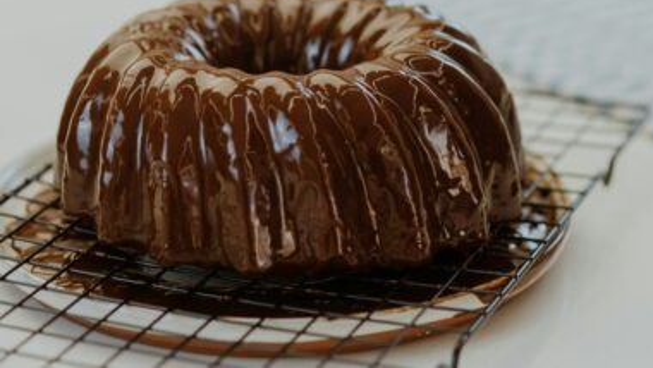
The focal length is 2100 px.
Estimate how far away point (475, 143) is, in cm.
111.4
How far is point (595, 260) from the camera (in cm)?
118.3
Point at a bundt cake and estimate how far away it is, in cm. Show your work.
Pixel: (289, 133)
Edges: (59, 129), (519, 140)
Span in pixels = sqrt((519 - 59)**2 + (140 - 129)**2) = 460 px
True span ~ 23.5 cm
Depth = focal length * true span / span in pixels = 2100 * 23.5 / 460 = 107.3 cm
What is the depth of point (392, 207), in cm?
106.3
